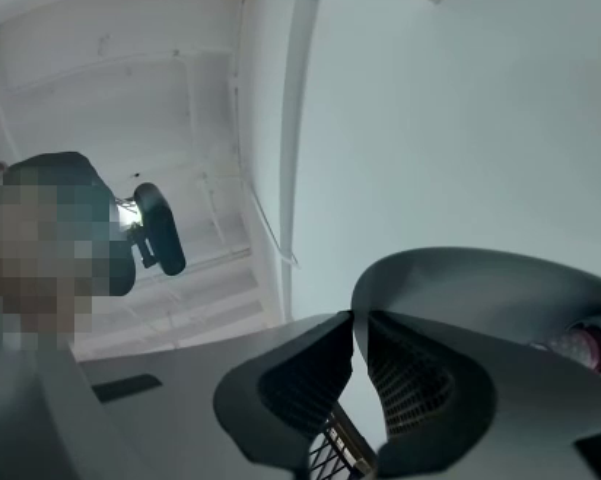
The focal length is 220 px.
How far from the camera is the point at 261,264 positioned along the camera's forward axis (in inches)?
93.62

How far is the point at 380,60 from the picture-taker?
0.31 m

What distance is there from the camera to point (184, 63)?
1161 millimetres

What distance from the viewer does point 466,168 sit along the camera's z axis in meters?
0.24

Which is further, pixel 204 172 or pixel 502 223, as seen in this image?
pixel 204 172

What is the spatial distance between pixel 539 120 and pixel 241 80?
1500 mm

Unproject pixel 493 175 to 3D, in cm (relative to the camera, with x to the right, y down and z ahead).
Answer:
(24.8, -7.8, 20.6)

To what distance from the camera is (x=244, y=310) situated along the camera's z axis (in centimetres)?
418.8

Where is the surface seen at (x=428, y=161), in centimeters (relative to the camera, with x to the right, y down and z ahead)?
(20.5, -12.7, 30.2)

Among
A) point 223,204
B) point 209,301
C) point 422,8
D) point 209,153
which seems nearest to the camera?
point 422,8

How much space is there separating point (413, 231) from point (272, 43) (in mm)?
828

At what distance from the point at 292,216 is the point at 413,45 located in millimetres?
892

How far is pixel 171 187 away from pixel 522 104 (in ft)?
7.29

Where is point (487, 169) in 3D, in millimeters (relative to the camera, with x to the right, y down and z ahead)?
(244, -87, 211)

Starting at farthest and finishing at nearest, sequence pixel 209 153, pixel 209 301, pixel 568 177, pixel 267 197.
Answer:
pixel 209 301, pixel 209 153, pixel 267 197, pixel 568 177

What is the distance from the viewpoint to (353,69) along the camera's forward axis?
390mm

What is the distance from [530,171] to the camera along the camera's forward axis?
0.16 metres

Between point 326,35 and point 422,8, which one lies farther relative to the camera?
point 326,35

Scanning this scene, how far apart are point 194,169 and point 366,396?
197.2 centimetres

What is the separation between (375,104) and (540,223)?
362mm

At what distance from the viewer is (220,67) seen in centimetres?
126.8

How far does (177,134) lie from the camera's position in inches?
59.96

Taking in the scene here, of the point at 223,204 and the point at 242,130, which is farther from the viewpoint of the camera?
the point at 223,204
